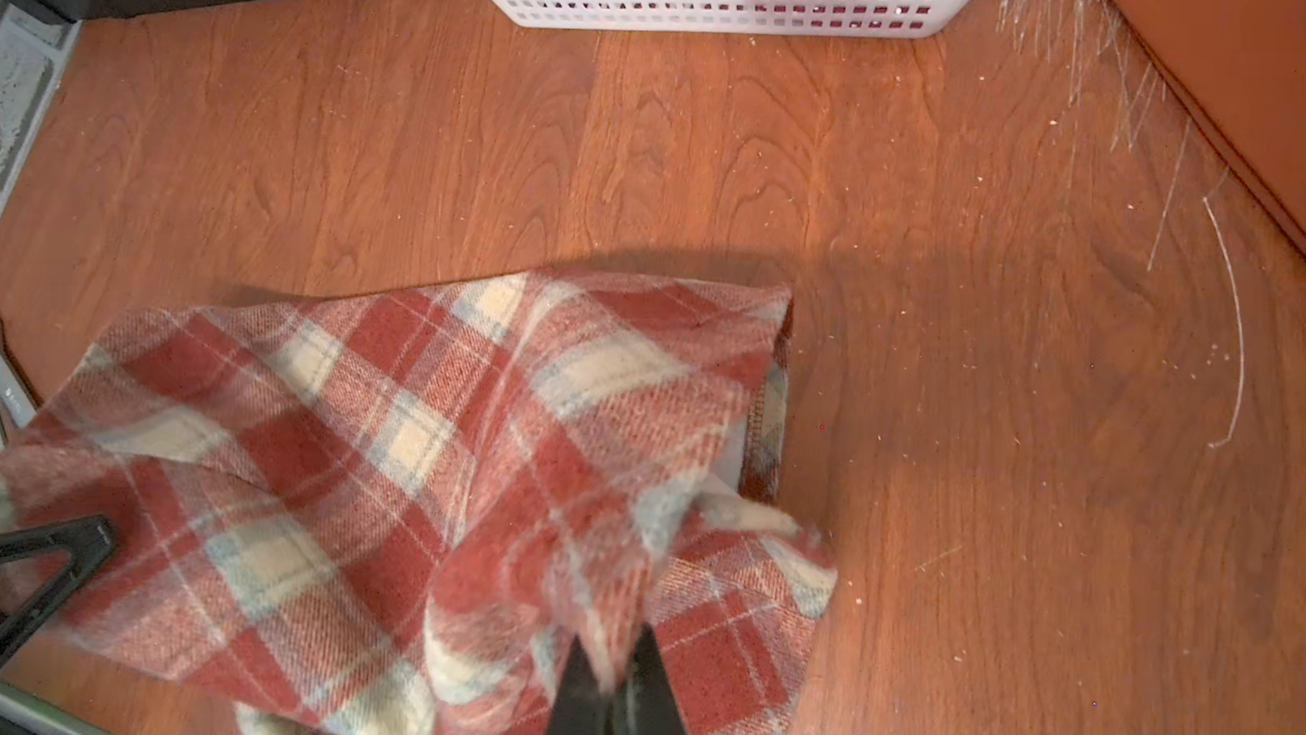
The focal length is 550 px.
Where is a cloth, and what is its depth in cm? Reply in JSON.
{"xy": [402, 486], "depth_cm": 31.9}
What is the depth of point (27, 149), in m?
0.476
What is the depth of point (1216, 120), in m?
0.273
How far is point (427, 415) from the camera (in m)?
0.327
